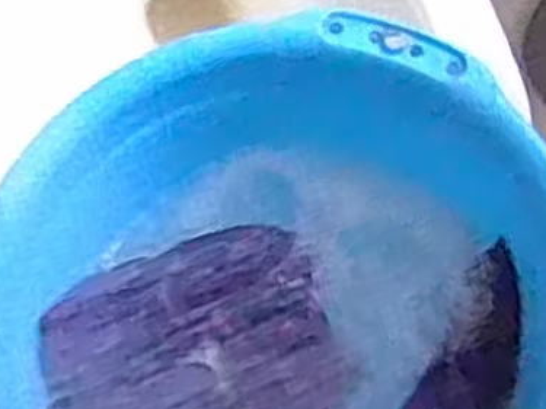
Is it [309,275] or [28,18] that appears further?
[28,18]

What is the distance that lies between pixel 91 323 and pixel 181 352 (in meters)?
0.053

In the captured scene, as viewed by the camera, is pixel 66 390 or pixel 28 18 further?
pixel 28 18

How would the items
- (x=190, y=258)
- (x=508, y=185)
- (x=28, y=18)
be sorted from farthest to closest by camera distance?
(x=28, y=18)
(x=190, y=258)
(x=508, y=185)

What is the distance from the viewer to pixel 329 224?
669 mm

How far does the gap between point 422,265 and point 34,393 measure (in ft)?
0.757

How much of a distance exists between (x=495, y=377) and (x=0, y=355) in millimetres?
270

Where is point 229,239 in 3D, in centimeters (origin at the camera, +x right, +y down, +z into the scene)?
(-2.6, 2.1, 65.5)

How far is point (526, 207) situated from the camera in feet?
1.896

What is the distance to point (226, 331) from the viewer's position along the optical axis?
643mm

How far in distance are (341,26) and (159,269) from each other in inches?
6.92

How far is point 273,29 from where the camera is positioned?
0.600 metres

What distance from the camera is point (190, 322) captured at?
640mm

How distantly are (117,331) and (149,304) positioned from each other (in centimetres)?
2.4

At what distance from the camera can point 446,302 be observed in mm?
644

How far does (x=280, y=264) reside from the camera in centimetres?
65.2

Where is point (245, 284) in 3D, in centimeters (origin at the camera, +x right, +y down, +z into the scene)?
(-1.6, 4.7, 64.8)

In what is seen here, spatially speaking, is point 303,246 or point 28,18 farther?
point 28,18

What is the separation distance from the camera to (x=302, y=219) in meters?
0.671

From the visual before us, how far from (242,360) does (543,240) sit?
0.614ft

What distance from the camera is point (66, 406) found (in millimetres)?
612

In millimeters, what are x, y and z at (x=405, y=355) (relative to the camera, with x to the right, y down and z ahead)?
(77, 88, 637)

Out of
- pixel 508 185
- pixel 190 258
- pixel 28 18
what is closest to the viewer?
pixel 508 185
